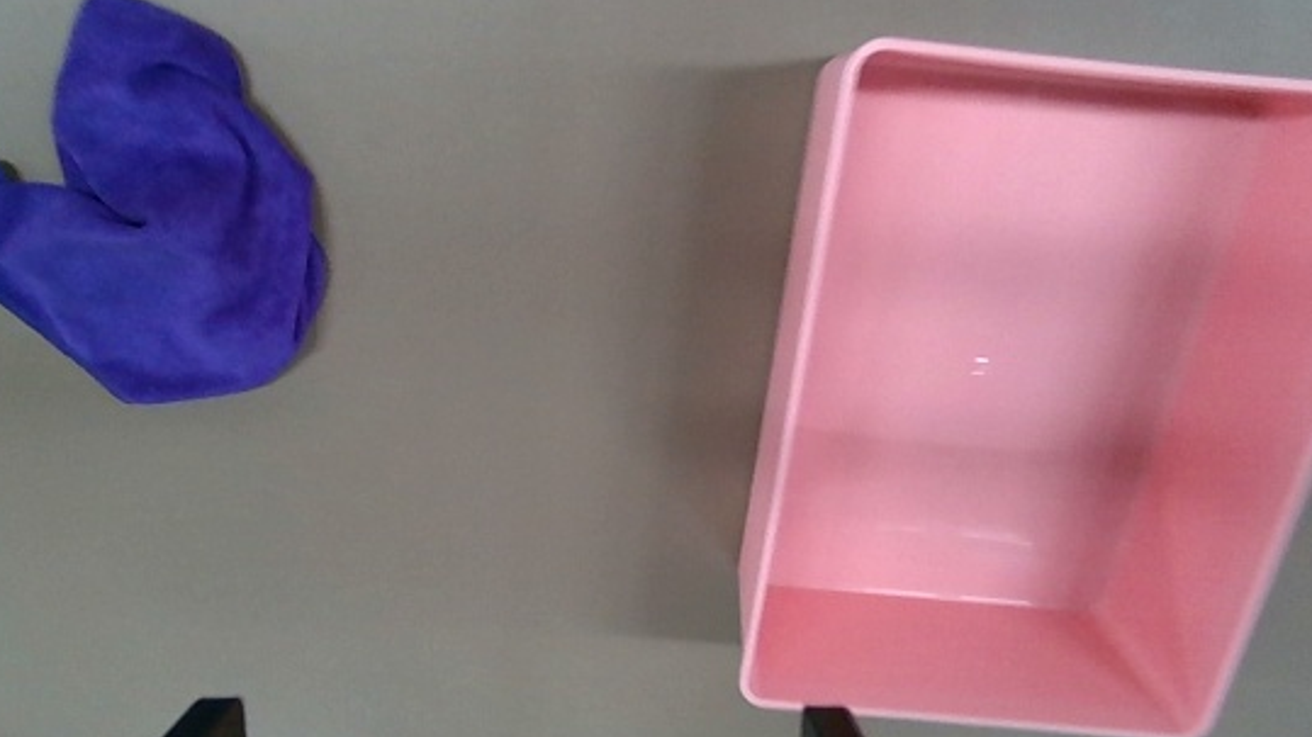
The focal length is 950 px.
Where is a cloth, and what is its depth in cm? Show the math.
Position in the image: (176, 268)
Edges: (52, 124), (296, 351)
Apparent size = √((296 − 52)² + (351 − 124)²) = 333 px
Real size ≈ 16.0 cm
Distance = focal length × real size / apparent size = 950 × 16.0 / 333 = 45.6 cm
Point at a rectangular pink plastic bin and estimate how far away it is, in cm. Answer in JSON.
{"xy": [1072, 322], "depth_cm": 50.2}
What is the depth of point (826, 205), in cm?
39.0
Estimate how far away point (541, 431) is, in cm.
53.6
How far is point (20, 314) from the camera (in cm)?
51.1
